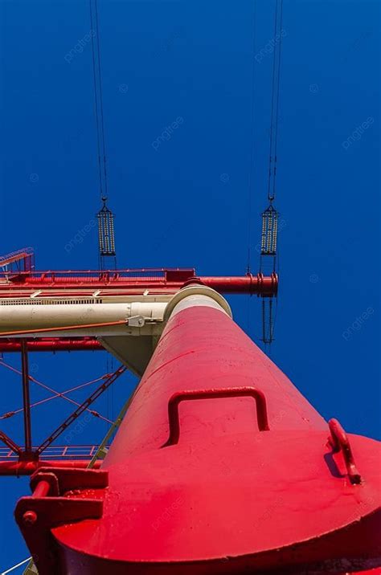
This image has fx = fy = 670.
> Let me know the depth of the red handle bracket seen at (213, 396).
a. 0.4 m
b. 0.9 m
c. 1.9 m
c. 1.9 m
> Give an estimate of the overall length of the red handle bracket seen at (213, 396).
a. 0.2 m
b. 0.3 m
b. 0.3 m
